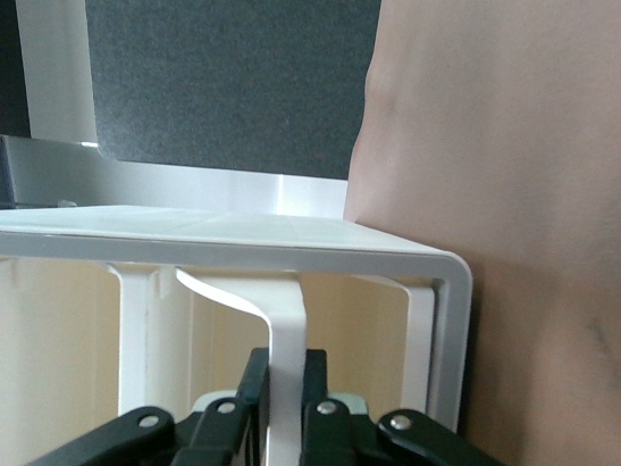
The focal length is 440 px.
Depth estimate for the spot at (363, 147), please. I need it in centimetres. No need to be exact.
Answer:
54 cm
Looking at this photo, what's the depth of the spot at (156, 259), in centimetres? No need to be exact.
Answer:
19 cm
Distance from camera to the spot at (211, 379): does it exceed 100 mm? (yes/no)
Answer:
Yes
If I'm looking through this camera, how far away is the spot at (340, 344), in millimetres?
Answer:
247 mm
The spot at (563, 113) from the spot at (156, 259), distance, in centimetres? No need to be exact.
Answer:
17 cm
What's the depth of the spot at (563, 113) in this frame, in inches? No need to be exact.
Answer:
6 in
